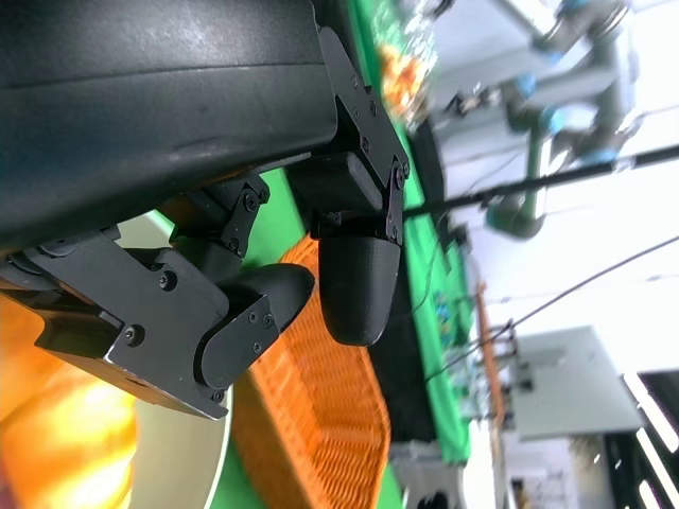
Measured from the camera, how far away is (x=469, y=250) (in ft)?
5.84

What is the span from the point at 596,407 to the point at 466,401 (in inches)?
21.12

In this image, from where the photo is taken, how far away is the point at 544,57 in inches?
57.44

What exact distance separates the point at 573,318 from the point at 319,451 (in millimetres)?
1994

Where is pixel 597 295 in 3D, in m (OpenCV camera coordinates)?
(1.238, 0.196, 2.030)

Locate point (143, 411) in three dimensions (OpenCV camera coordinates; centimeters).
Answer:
(-14.5, 11.2, 29.4)

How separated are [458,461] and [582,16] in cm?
143.5

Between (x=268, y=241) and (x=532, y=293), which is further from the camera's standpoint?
(x=532, y=293)

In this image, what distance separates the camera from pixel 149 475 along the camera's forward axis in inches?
10.50

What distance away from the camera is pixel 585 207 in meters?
1.90

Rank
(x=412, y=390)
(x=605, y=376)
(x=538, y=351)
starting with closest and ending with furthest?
(x=412, y=390) → (x=605, y=376) → (x=538, y=351)

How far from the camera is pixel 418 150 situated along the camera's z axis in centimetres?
117.1

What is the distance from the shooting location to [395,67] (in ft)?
2.80

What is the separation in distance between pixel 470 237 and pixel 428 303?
1.16m

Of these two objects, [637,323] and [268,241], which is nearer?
[268,241]

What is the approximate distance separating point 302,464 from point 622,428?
1290mm

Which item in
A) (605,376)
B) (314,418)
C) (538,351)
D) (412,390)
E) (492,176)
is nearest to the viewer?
(314,418)

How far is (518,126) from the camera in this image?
137.2 centimetres

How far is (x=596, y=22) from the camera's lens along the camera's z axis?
1364 millimetres

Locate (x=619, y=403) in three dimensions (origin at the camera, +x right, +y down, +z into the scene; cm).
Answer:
(86.0, 46.8, 129.6)

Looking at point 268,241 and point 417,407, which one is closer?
point 268,241

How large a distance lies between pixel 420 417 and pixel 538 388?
63.4 cm

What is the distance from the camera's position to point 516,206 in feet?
5.01
